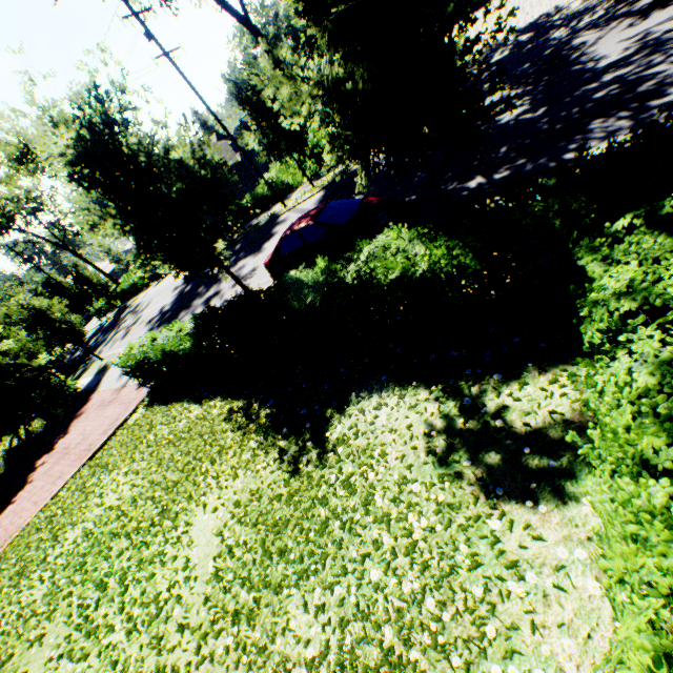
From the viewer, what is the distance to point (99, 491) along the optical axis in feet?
28.4

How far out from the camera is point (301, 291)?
6379mm

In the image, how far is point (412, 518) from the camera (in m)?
3.62

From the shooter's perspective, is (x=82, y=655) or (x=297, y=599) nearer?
(x=297, y=599)

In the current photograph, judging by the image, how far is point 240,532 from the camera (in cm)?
483

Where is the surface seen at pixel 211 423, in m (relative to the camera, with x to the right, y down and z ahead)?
(-2.97, 2.06, 8.01)

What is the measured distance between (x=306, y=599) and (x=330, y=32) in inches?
283

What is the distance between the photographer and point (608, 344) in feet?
7.73

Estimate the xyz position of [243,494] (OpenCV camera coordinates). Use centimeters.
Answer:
(-152, 258, 549)

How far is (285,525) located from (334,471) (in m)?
0.93

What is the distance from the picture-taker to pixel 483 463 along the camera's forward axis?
370 cm

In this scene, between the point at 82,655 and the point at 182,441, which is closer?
the point at 82,655

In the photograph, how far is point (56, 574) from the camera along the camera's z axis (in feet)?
22.6

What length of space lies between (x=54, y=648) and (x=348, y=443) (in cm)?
551

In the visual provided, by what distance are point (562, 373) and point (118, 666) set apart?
22.0 ft

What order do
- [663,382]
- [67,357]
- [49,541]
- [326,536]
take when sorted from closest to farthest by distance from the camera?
1. [663,382]
2. [326,536]
3. [49,541]
4. [67,357]

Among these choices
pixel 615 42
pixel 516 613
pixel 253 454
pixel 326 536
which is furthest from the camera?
pixel 615 42

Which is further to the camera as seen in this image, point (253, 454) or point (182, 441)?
point (182, 441)

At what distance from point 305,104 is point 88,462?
12020 millimetres

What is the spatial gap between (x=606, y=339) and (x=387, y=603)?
297 cm

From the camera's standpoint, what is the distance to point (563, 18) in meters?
13.5

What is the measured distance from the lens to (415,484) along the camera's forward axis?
389cm

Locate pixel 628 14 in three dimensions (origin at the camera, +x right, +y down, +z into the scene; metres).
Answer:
(8.67, -9.57, 9.99)
